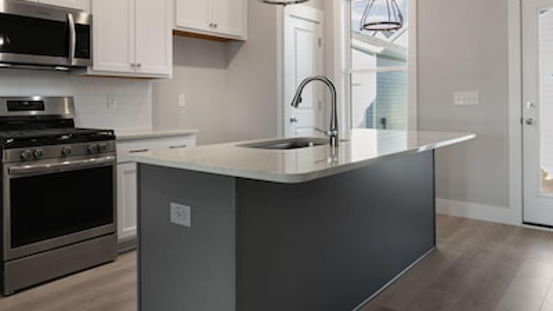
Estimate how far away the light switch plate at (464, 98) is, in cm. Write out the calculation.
Endpoints: (453, 98), (479, 97)
Physical size ≈ 24.6 cm
Apparent size = √((479 − 453)² + (98 − 97)²) = 26 px
Focal length ≈ 460 px
Depth = focal length × physical size ÷ apparent size = 460 × 24.6 ÷ 26 = 435.2 cm
